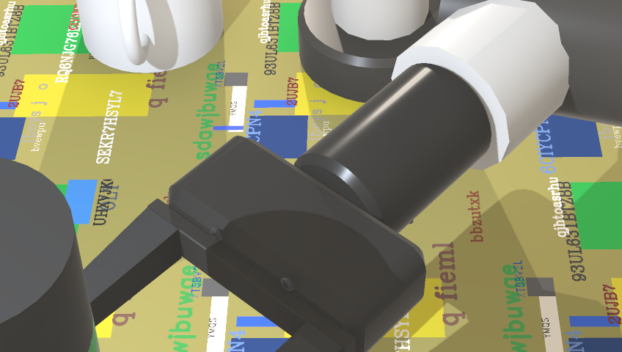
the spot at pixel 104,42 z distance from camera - 82.2 cm
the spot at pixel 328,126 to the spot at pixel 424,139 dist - 29.5 cm
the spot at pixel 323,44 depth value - 79.0 cm
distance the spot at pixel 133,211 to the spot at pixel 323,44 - 15.2 cm
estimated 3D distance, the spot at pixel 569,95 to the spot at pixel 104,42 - 36.6 cm
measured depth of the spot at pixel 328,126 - 78.9 cm
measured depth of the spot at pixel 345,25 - 79.4 cm
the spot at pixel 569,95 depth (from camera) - 54.5 cm
